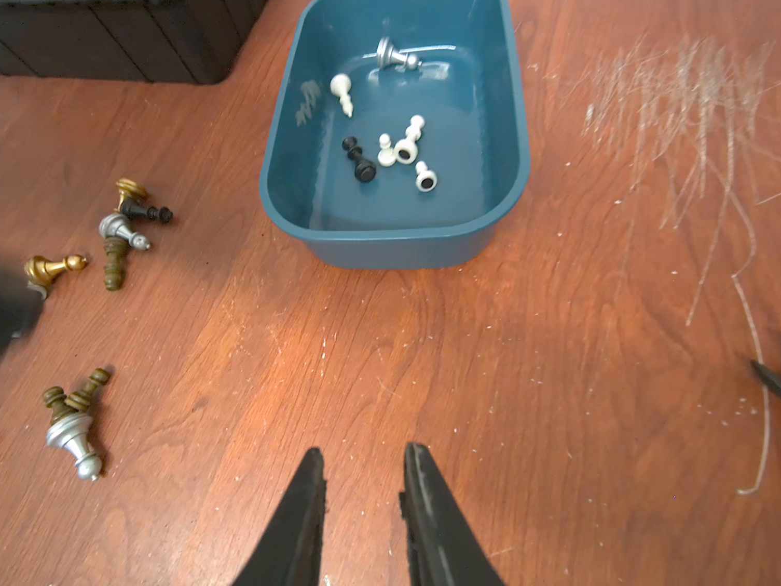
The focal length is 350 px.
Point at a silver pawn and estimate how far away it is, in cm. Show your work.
Location: (113, 227)
Endpoints: (101, 221), (147, 237)
Span in the image = √((147 - 101)² + (237 - 221)²) = 49 px
Actual span ≈ 3.9 cm
Distance = focal length · actual span / span in the image = 350 · 3.9 / 49 = 27.9 cm
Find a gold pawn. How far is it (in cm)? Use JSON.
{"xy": [79, 400], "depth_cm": 24.3}
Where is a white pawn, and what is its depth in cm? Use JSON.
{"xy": [342, 82], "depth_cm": 32.5}
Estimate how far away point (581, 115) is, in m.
0.283
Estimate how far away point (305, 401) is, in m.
0.227
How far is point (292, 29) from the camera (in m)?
0.404
